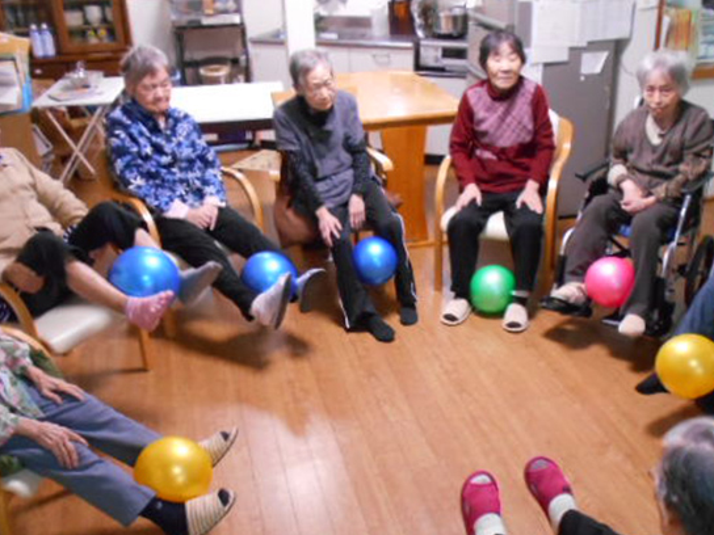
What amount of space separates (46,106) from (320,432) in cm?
268

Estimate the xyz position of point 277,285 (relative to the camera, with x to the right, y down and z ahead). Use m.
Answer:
(-0.29, 0.06, 2.85)

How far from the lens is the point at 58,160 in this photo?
17.2 feet

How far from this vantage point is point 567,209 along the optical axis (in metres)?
4.29

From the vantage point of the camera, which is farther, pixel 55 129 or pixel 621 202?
pixel 55 129

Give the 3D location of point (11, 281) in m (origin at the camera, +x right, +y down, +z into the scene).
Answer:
(-1.09, 0.04, 2.52)

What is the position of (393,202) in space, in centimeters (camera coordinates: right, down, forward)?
(16, -29, 348)

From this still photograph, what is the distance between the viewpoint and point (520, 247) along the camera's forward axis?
10.5 ft

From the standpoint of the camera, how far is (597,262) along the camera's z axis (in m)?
2.99

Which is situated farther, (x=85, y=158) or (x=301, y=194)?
(x=85, y=158)

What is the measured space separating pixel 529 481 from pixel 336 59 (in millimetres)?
3874

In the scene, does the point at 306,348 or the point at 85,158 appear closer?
the point at 306,348

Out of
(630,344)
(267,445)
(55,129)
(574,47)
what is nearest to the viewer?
(267,445)

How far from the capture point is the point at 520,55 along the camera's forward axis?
3.26 meters

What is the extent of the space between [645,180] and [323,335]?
4.73 feet

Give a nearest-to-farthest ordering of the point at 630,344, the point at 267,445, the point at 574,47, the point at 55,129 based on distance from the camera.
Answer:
1. the point at 267,445
2. the point at 630,344
3. the point at 574,47
4. the point at 55,129

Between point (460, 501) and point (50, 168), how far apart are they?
379 centimetres

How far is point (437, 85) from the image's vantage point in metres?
4.70

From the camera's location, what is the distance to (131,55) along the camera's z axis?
10.1 feet

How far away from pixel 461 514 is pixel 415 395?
0.64 meters

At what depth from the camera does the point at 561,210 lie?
14.0 ft

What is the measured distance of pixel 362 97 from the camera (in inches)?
159

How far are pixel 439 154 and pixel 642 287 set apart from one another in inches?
102
